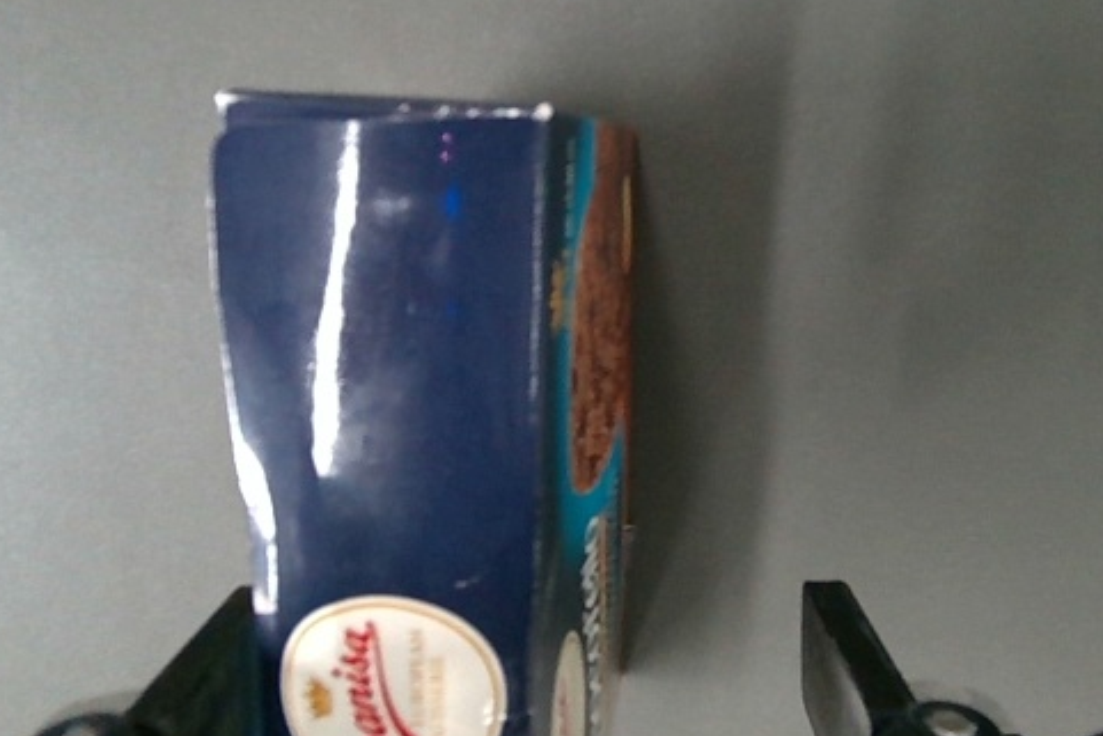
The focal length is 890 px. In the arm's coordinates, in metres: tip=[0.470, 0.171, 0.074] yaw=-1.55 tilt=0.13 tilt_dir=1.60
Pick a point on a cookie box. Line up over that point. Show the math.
Cookie box: pixel (434, 448)
Spot straight below the gripper: (534, 583)
Error right in the image ≈ 0.000 m
Error up in the image ≈ 0.044 m
Image right, in the arm's axes = (cos(yaw), sin(yaw)) = (cos(-1.55), sin(-1.55)) = (0.021, -1.000)
Image up, in the arm's axes = (-sin(yaw), cos(yaw)) = (1.000, 0.021)
Move = error right * image right + error up * image up = 0.000 * (0.021, -1.000) + 0.044 * (1.000, 0.021) = (0.044, 0.001) m
New position = tip + move = (0.470, 0.171) + (0.044, 0.001) = (0.514, 0.172) m
Distance to move = sqrt(0.044^2 + 0.001^2) = 0.044 m
Lined up before moving (within 0.02 m)? 0.044 >= 0.02, so no
